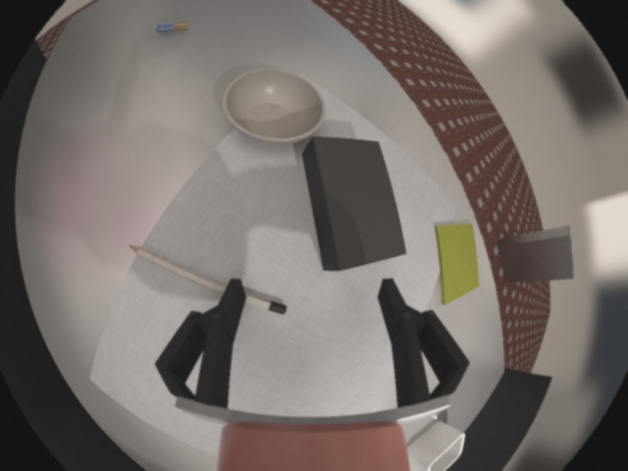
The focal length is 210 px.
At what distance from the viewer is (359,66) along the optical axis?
9.59 inches

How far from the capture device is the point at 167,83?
5.91 inches

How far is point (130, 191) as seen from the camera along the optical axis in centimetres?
13.2

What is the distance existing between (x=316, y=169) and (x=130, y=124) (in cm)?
19.5

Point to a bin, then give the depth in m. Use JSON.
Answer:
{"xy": [432, 440], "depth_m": 0.173}

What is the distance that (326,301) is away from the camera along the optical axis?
6.89 inches

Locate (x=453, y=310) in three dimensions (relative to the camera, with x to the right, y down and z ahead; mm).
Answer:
(188, 101, 231)

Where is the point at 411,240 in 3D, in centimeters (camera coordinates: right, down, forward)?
(10.7, 0.6, 21.6)

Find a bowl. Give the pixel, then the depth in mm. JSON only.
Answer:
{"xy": [274, 107], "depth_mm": 181}

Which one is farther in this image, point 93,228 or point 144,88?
point 144,88

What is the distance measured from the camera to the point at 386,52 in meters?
1.303

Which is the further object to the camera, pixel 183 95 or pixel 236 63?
pixel 236 63

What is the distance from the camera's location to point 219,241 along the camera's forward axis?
15.4cm

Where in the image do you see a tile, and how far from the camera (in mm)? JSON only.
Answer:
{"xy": [456, 260], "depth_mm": 235}

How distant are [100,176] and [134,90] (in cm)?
10.7

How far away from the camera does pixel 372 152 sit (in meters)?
0.175

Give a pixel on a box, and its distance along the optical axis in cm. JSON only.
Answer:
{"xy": [351, 202], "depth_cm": 15.9}

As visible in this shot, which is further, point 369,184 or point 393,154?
point 393,154

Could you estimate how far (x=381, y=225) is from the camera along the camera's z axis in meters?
0.166

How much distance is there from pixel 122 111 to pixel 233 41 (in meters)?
0.166

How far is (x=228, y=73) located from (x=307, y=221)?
19.2cm
